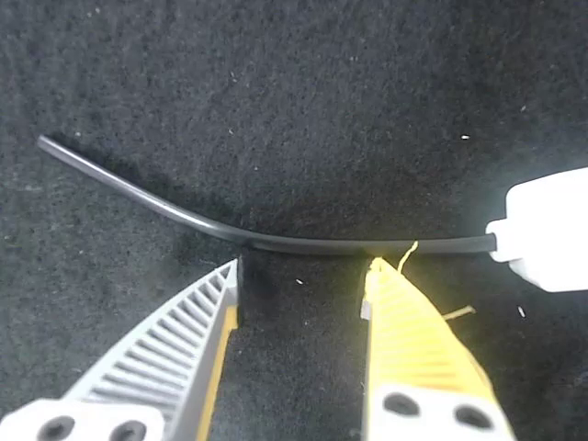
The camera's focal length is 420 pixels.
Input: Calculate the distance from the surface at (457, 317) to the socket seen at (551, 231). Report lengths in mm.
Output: Around 38 mm, point to point.
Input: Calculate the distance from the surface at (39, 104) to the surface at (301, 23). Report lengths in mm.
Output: Around 76 mm, point to point.
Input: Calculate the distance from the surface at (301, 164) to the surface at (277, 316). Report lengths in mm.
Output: Around 47 mm, point to point.
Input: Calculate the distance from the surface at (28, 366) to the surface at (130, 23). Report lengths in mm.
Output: Around 108 mm, point to point.
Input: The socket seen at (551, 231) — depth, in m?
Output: Estimated at 0.111 m.
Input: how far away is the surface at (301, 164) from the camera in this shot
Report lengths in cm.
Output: Close to 12.2 cm.
